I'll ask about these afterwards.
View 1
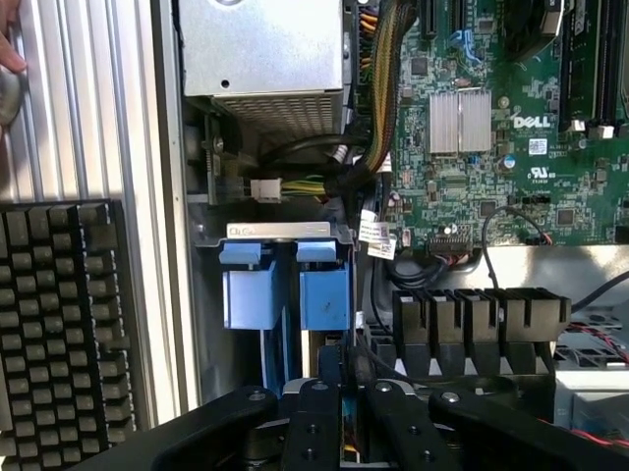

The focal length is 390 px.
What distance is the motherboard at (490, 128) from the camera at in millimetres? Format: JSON {"value_mm": 279}
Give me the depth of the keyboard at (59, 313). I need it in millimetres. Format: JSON {"value_mm": 312}
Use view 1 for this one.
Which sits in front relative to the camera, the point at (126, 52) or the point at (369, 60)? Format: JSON {"value": "point at (369, 60)"}
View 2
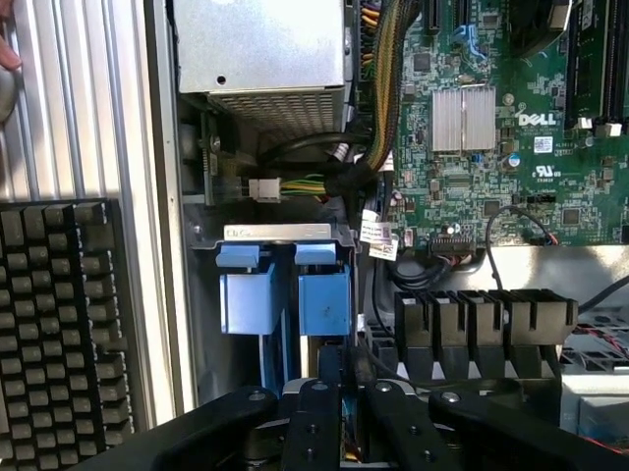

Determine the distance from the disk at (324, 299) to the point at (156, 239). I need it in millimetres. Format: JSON {"value_mm": 220}
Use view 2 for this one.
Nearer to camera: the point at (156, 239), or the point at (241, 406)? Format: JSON {"value": "point at (241, 406)"}
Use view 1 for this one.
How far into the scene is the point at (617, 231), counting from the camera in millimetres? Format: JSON {"value_mm": 289}
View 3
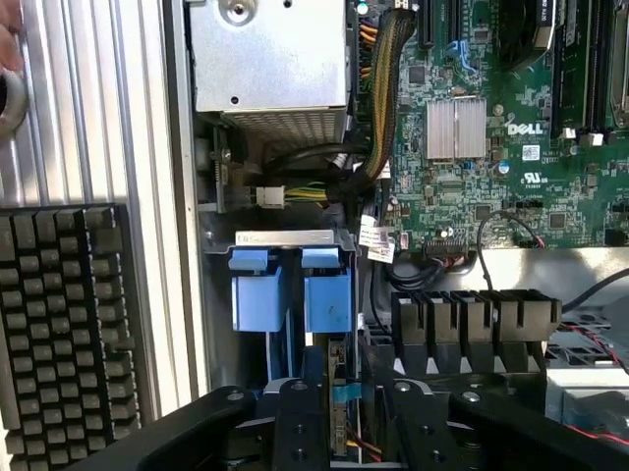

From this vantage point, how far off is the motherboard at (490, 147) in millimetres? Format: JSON {"value_mm": 298}
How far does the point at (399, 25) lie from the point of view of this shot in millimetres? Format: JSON {"value_mm": 216}
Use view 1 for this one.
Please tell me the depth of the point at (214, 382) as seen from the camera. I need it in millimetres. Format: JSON {"value_mm": 195}
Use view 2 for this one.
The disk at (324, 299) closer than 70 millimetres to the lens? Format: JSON {"value": false}
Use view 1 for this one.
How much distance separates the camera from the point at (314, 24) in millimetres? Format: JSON {"value_mm": 145}
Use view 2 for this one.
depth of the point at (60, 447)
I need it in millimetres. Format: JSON {"value_mm": 325}
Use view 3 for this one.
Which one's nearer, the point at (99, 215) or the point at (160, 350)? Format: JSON {"value": "point at (99, 215)"}
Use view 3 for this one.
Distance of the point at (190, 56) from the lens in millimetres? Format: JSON {"value_mm": 159}
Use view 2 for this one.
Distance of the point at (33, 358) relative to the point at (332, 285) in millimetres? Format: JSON {"value_mm": 292}
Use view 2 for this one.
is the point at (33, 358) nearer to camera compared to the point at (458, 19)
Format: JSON {"value": false}
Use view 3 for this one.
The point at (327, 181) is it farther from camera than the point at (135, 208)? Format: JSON {"value": false}
